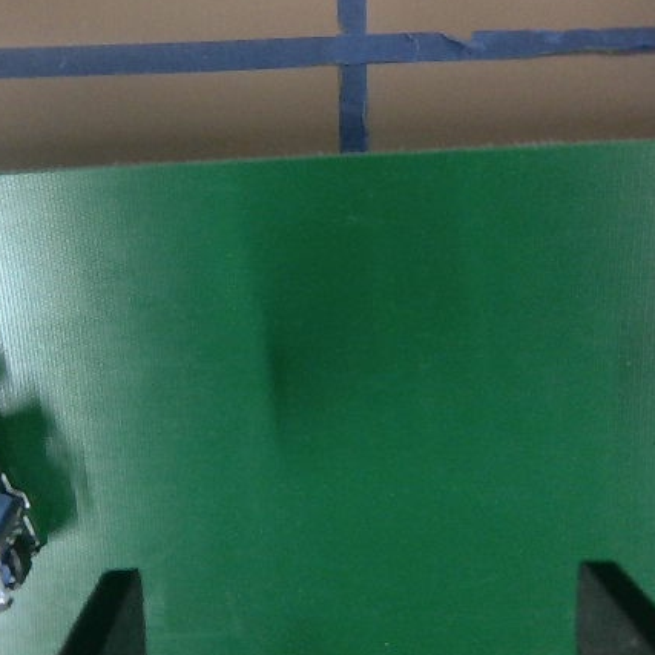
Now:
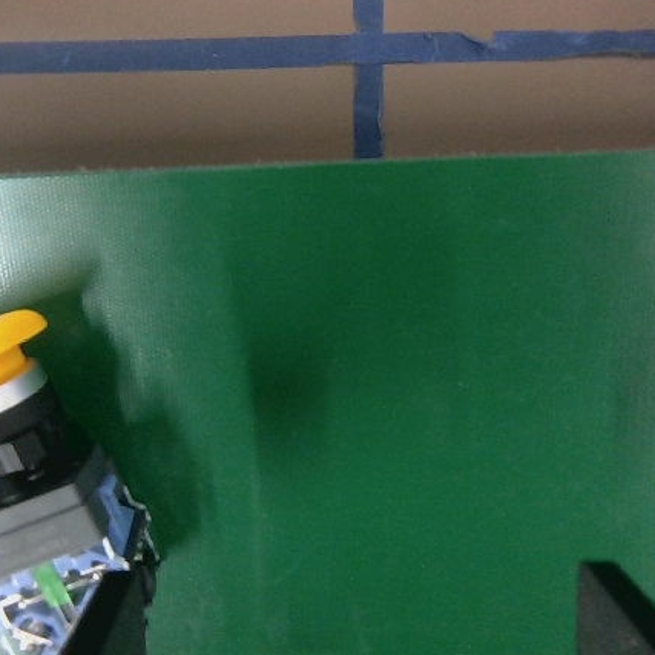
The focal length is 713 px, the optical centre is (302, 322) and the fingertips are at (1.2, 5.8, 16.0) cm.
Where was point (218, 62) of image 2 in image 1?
[208, 64]
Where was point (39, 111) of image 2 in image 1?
[35, 113]
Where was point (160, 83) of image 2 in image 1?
[152, 85]
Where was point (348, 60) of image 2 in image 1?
[333, 61]
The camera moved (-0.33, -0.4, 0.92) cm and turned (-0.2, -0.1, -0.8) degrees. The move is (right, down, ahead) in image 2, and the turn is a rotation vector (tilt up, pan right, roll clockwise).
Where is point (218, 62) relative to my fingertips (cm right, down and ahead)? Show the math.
Same point in image 1: (208, 64)
Lens distortion: small
Corrected for the turn = (208, 64) rotated by (0.2, 0.1, 0.8) degrees = (213, 60)
Shift in x = 213 - 218 = -5 px, too small to triangulate
Estimated depth ≈ 23.8 cm
Right of the camera = (x - centre x) · depth / focal length = (218 - 302) · 23.8 / 713 = -2.8 cm
Down from the camera = (y - centre y) · depth / focal length = (62 - 322) · 23.8 / 713 = -8.7 cm
Offset = (right, down, depth) - fingertips = (-2.8, -8.7, 23.8) - (1.2, 5.8, 16.0) = (-4.0, -14.5, 7.8) cm
Between the fingers? no
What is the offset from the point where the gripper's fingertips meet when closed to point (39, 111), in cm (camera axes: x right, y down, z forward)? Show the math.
Same point in image 1: (35, 113)
Lens distortion: small
Corrected for the turn = (35, 113) rotated by (0.2, 0.1, 0.8) degrees = (39, 107)
Shift in y = 107 - 111 = -4 px, too small to triangulate
Estimated depth ≈ 23.9 cm
Right of the camera = (x - centre x) · depth / focal length = (39 - 302) · 23.9 / 713 = -8.8 cm
Down from the camera = (y - centre y) · depth / focal length = (111 - 322) · 23.9 / 713 = -7.1 cm
Offset = (right, down, depth) - fingertips = (-8.8, -7.1, 23.9) - (1.2, 5.8, 16.0) = (-10.0, -12.9, 7.9) cm
Between the fingers? no
